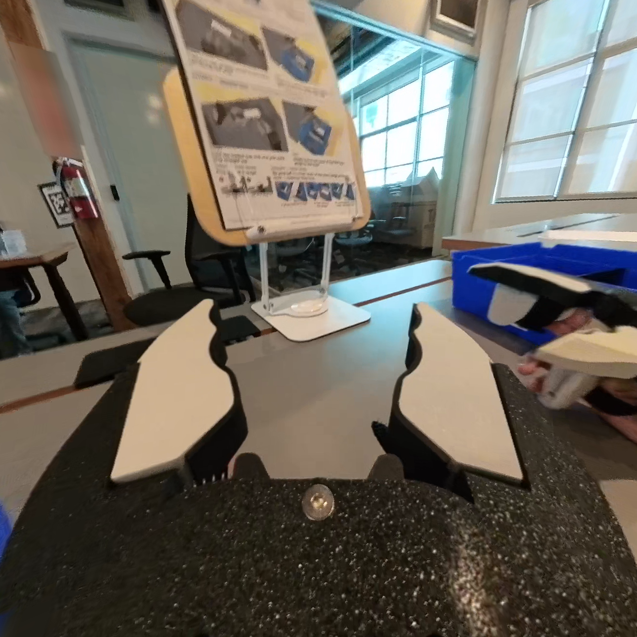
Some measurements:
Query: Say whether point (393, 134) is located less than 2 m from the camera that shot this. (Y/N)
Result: N
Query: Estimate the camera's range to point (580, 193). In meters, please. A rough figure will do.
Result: about 3.1 m
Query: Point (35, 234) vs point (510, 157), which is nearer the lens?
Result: point (35, 234)
